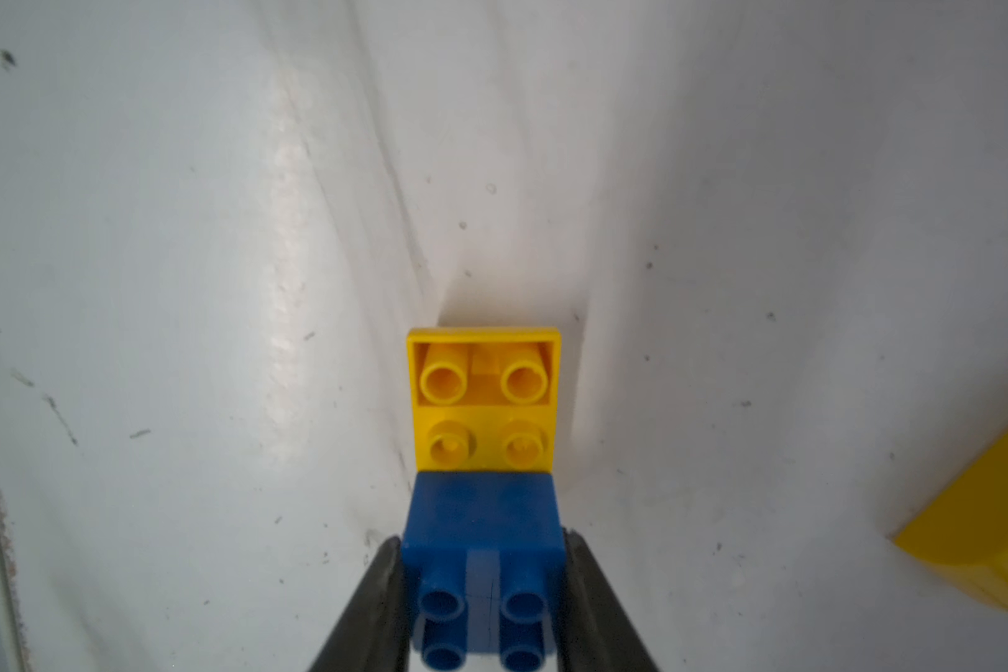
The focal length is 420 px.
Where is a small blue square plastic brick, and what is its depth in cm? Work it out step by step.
Location: (482, 542)
Edge pixels: (406, 571), (563, 573)
Apparent span = √((563 − 406)² + (573 − 571)²) = 157 px
Actual span ≈ 2.9 cm
Distance = focal length × actual span ÷ apparent span = 420 × 2.9 ÷ 157 = 7.8 cm
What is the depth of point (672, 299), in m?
0.108
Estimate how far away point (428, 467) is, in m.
0.094
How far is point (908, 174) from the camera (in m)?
0.102
